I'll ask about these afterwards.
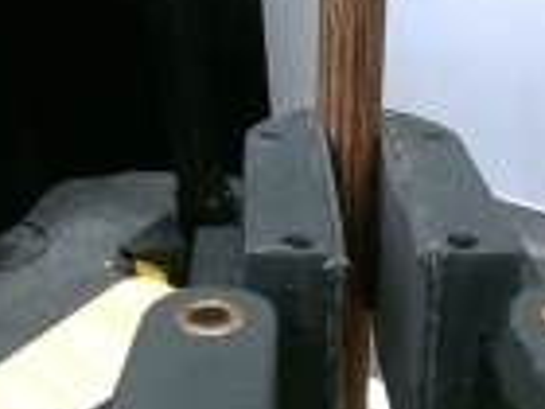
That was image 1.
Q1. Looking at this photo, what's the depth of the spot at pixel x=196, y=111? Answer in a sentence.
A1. The spot at pixel x=196, y=111 lies at roughly 1.74 meters from the camera.

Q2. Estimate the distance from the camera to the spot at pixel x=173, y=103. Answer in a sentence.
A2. The spot at pixel x=173, y=103 is at a depth of 1.74 meters.

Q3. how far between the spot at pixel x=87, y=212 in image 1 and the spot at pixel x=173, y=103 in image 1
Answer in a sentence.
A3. The distance of the spot at pixel x=87, y=212 in image 1 from the spot at pixel x=173, y=103 in image 1 is about 0.43 meters.

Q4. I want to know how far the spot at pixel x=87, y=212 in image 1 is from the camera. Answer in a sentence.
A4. The spot at pixel x=87, y=212 in image 1 appears at a camera distance of 2.02 meters.

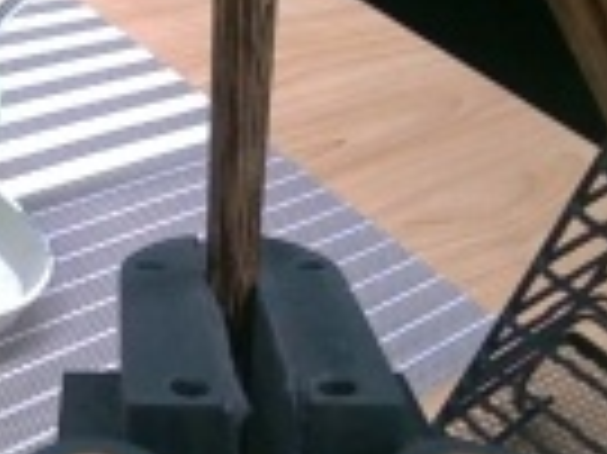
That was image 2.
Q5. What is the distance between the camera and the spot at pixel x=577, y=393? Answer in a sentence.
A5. Along the camera's viewing axis, the spot at pixel x=577, y=393 is 0.36 meters out.

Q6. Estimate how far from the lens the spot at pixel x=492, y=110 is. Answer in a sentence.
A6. Relative to the camera, the spot at pixel x=492, y=110 sits at a depth of 0.54 meters.

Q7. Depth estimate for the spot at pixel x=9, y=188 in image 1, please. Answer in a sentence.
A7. Relative to the camera, the spot at pixel x=9, y=188 in image 1 sits at a depth of 1.83 meters.

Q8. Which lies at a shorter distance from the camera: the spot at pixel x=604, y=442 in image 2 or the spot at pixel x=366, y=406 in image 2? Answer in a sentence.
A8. In the depth comparison of the spot at pixel x=604, y=442 in image 2 and the spot at pixel x=366, y=406 in image 2, the closer one is the spot at pixel x=366, y=406 in image 2.

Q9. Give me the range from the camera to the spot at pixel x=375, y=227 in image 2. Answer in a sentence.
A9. The spot at pixel x=375, y=227 in image 2 has a depth from the camera of 0.42 meters.

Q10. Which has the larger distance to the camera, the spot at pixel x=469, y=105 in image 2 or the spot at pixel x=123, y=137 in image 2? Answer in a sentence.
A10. From the camera's viewpoint, the farther of the spot at pixel x=469, y=105 in image 2 and the spot at pixel x=123, y=137 in image 2 is the spot at pixel x=469, y=105 in image 2.

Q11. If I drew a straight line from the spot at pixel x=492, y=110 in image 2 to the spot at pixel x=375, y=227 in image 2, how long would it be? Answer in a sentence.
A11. The spot at pixel x=492, y=110 in image 2 and the spot at pixel x=375, y=227 in image 2 are 0.15 meters apart.

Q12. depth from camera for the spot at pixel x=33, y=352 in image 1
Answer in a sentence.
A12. From where the picture was taken, the spot at pixel x=33, y=352 in image 1 is about 0.68 meters away.

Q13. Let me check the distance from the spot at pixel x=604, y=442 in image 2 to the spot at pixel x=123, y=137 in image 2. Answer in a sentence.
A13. The direct distance between the spot at pixel x=604, y=442 in image 2 and the spot at pixel x=123, y=137 in image 2 works out to 0.22 meters.

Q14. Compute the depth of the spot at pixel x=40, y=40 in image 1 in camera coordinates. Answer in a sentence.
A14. The spot at pixel x=40, y=40 in image 1 lies at roughly 1.76 meters from the camera.

